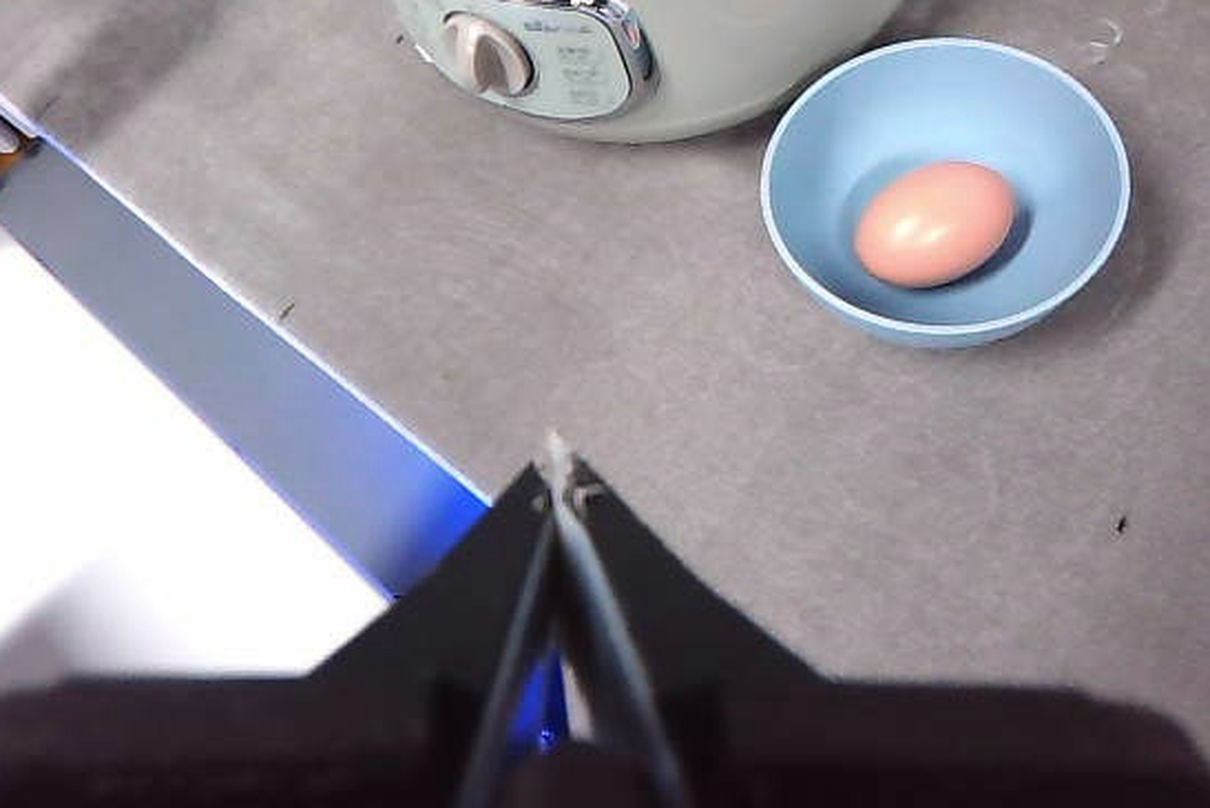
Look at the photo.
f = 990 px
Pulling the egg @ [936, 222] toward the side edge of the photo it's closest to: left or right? Right.
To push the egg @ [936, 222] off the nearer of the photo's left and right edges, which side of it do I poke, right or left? Left.
